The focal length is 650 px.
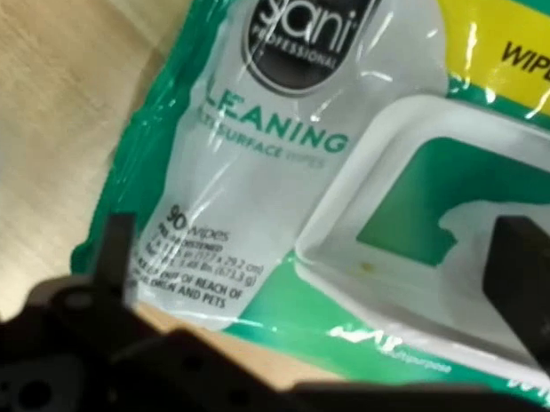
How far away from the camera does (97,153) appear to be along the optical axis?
0.232m

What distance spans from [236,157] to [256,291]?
0.151 feet

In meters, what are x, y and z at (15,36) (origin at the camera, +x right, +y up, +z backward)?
(-0.088, 0.057, -0.210)

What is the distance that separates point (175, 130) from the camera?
181mm

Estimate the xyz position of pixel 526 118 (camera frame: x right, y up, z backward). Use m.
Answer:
(0.065, 0.023, -0.178)

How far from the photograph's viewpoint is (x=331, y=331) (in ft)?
0.694

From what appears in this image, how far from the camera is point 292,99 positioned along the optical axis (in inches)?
6.62

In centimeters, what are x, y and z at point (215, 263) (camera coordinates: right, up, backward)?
(-1.8, -1.7, -19.3)

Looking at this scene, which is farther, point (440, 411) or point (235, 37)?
point (235, 37)

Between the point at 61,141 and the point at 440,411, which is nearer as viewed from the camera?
the point at 440,411

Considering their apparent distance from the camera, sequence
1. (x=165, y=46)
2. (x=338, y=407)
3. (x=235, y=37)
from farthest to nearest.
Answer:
(x=165, y=46) → (x=235, y=37) → (x=338, y=407)

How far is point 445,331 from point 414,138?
55 mm

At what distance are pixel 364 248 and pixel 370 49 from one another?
60mm

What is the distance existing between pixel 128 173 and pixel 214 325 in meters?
0.054

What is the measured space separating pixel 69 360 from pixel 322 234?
0.322 feet

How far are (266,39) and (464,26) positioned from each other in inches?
1.93

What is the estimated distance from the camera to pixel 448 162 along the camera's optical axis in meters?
0.181

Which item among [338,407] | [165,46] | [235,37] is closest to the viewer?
[338,407]

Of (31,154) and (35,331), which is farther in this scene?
(31,154)

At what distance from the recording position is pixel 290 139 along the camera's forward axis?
173 mm

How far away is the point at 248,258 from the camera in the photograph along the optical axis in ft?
0.635

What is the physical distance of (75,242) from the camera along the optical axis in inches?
9.85

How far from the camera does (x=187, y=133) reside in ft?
0.580
